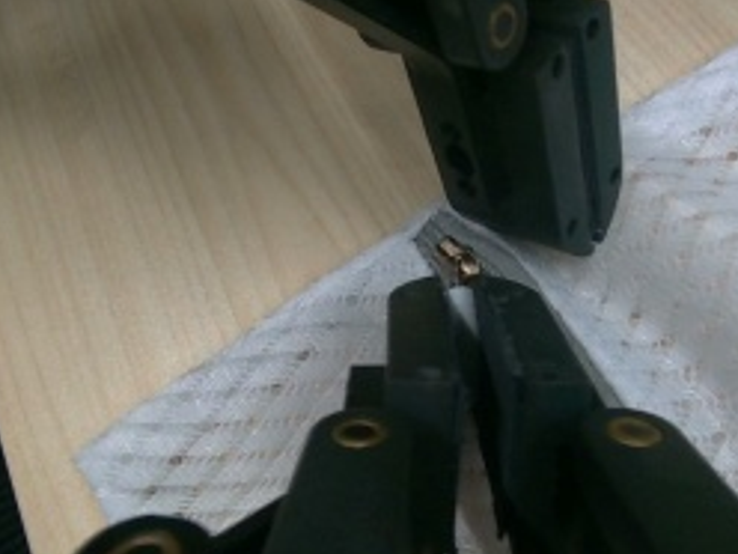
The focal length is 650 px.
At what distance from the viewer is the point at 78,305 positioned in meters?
0.134

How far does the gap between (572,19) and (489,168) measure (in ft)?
0.074

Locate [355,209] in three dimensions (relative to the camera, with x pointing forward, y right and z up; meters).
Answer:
(0.130, -0.002, 0.013)

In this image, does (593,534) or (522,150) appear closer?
(593,534)

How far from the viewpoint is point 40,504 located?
4.77 inches

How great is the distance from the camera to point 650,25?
13.1cm

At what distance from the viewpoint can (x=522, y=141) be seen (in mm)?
89

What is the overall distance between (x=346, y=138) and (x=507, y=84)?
0.057 meters

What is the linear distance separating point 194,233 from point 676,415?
9.7 centimetres

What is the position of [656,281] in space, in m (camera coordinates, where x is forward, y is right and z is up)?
(0.112, 0.051, -0.001)

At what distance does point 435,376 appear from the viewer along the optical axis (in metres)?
0.067

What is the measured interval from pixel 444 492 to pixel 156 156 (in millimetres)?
106

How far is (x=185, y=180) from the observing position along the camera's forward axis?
0.460 ft

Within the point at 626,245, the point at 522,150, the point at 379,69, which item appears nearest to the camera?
the point at 522,150

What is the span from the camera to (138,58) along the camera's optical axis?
0.155 meters

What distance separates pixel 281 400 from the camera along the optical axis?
11.8 cm

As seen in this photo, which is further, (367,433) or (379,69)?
(379,69)

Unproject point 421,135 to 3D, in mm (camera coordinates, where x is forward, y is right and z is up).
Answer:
(133, 11, 29)

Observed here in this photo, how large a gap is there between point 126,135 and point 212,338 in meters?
0.054

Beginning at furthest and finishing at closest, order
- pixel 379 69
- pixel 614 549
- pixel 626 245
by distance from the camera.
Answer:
pixel 379 69 → pixel 626 245 → pixel 614 549

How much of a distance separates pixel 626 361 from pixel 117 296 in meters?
0.098

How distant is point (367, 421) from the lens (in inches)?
2.57

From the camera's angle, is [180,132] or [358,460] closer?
[358,460]
